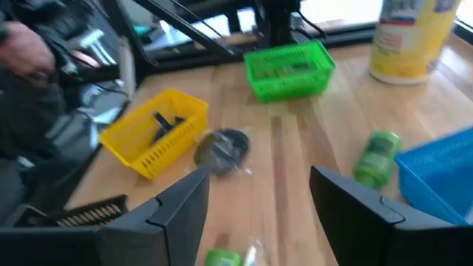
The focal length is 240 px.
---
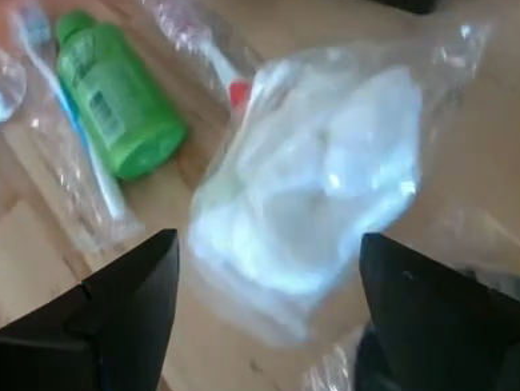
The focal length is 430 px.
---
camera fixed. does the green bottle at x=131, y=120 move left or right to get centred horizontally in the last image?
right
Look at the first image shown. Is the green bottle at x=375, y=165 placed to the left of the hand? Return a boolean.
false
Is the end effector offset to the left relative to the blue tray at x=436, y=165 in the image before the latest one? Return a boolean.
true
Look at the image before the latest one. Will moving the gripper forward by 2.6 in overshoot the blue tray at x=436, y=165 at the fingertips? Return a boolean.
false
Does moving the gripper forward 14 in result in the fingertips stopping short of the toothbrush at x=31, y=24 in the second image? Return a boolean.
false
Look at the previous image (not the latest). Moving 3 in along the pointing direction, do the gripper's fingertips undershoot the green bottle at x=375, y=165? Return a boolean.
true
